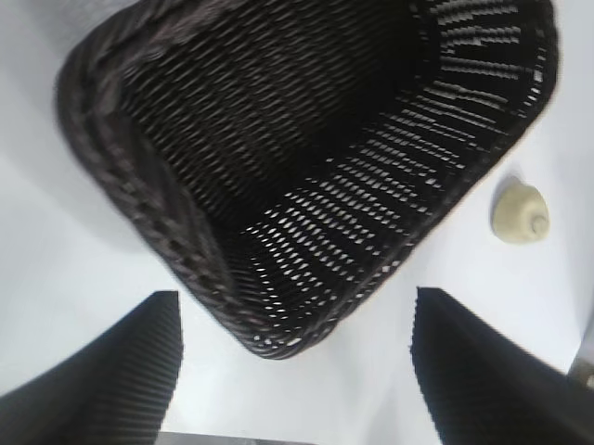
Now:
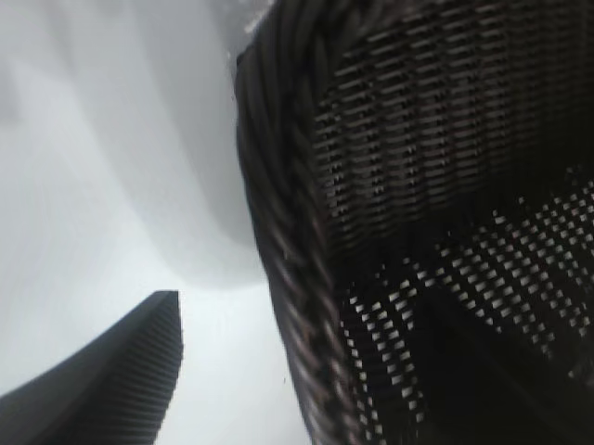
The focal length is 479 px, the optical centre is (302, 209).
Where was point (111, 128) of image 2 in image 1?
[26, 162]
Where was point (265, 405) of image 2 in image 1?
[223, 334]
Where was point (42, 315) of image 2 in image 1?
[23, 308]
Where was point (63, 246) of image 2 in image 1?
[21, 254]
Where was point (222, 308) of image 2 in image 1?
[159, 269]
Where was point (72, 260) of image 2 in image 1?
[31, 263]
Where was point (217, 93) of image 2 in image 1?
hidden
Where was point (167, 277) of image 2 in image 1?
[107, 257]
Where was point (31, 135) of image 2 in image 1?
out of view
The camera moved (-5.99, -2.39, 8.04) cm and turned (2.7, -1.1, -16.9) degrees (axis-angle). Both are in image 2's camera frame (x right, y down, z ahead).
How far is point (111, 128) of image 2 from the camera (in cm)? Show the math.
Same point in image 1: (26, 162)
Lens distortion: small
Without the rotation = (26, 162) rotated by (-2.7, 1.1, 16.9) degrees = (62, 109)
Parallax in x = 62 - 111 = -49 px
Pixels from centre = 62 - 302 = -240 px
Depth = (focal length * move right - pixels from centre * move ahead) / parallax = (479 * (-5.99) - (-240) * 8.04) / (-49) = (-2869.21 - (-1929.6)) / (-49) = -939.61 / (-49) = 19.2 cm
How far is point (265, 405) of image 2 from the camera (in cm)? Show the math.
Same point in image 1: (223, 334)
Lens distortion: small
Without the rotation = (223, 334) rotated by (-2.7, 1.1, 16.9) degrees = (195, 330)
Parallax in y = 330 - 405 = -75 px
Pixels from centre = 330 - 209 = 121 px
Depth = (focal length * move down - pixels from centre * move ahead) / parallax = (479 * (-2.39) - 121 * 8.04) / (-75) = (-1144.81 - 972.84) / (-75) = -2117.65 / (-75) = 28.2 cm
